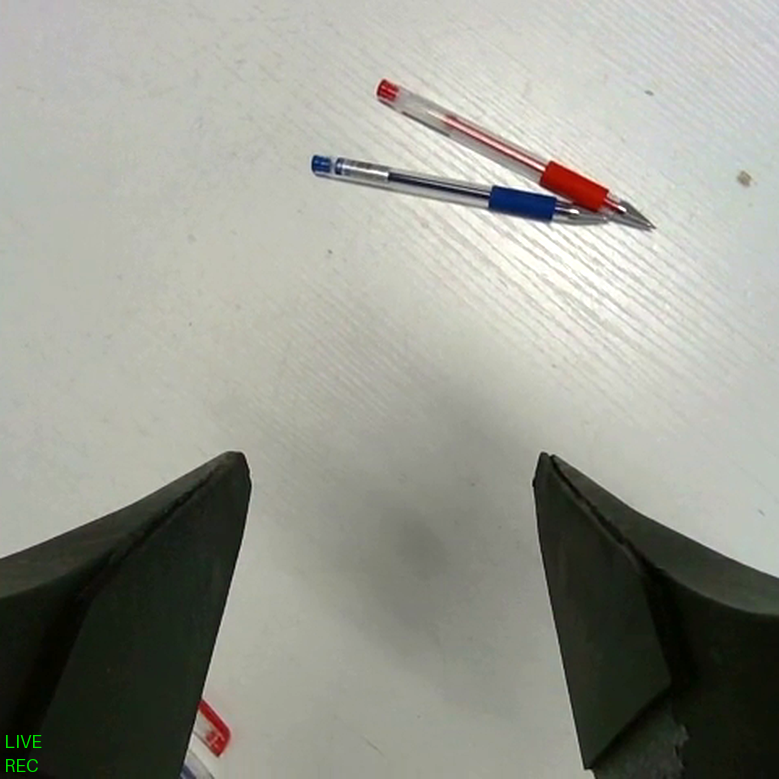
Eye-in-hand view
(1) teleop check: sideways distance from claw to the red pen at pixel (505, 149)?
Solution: Right by 0.044 m.
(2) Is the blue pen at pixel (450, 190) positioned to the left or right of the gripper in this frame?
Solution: Right.
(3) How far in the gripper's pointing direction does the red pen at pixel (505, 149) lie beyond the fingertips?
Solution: 0.181 m.
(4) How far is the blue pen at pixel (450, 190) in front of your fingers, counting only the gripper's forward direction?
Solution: 0.173 m.
